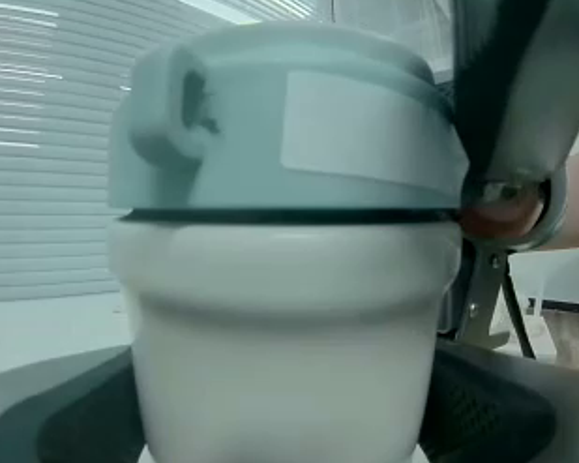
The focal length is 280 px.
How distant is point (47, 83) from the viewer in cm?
33.3

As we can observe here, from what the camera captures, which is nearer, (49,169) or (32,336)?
(32,336)

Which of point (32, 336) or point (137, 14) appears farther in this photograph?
point (137, 14)

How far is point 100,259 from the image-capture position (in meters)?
0.432

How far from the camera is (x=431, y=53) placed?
1370 mm

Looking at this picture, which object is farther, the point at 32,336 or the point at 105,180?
the point at 105,180

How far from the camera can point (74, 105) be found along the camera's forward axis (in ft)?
1.214

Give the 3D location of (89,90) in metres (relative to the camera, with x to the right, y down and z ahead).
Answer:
(-0.341, -0.237, 0.382)

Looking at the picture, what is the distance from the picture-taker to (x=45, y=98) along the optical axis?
337 millimetres

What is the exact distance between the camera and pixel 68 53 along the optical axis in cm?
34.5

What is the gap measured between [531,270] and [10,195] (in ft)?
6.279

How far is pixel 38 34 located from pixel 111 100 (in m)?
0.176

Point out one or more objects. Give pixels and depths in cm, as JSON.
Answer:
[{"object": "white travel cup", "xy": [270, 390], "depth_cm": 4.7}]

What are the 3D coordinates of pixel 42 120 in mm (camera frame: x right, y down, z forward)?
(-396, -173, 340)

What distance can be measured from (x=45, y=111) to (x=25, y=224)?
185 millimetres

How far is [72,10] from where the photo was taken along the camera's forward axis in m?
0.329

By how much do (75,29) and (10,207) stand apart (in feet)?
1.061

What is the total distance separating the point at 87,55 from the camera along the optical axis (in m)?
0.367
